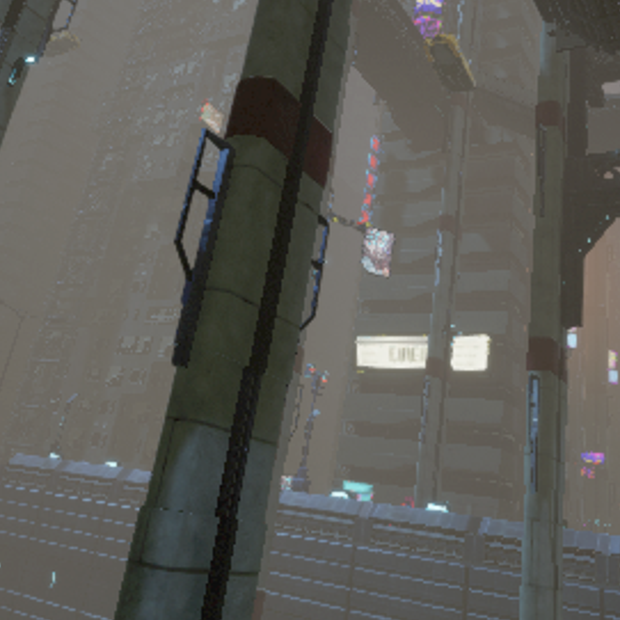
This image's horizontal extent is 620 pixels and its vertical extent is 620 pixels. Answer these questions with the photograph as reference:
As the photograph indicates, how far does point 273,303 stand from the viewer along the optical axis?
37.2 feet

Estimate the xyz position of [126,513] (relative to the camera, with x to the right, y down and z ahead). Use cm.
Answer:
(-1113, 1196, 4799)

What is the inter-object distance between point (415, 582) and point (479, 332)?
62.1 ft

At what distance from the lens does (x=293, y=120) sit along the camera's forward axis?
472 inches

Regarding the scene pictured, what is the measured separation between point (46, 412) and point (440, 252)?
45.2 m

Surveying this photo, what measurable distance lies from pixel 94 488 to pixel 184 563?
43.3 metres

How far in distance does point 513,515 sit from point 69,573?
28.3 meters

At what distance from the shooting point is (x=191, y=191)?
10460mm

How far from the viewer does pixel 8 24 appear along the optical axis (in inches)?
751

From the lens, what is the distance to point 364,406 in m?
54.6

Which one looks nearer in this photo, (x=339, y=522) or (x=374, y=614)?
(x=374, y=614)

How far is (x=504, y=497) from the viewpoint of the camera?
50.1 m

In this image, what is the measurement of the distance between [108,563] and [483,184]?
119 feet

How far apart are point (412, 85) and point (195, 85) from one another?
111 ft

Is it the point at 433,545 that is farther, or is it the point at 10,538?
the point at 10,538

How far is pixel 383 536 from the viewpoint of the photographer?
1539 inches

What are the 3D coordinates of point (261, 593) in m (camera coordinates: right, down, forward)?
(-1.69, 9.99, 28.79)

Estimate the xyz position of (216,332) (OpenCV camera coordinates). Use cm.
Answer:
(-130, 24, 1051)

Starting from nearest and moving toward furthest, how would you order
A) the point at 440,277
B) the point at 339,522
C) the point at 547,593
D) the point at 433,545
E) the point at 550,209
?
the point at 547,593, the point at 550,209, the point at 433,545, the point at 339,522, the point at 440,277

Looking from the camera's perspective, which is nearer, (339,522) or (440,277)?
(339,522)

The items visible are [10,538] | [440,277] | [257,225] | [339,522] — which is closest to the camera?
[257,225]

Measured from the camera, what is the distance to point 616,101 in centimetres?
4333

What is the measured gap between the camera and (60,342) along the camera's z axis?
76.8 metres
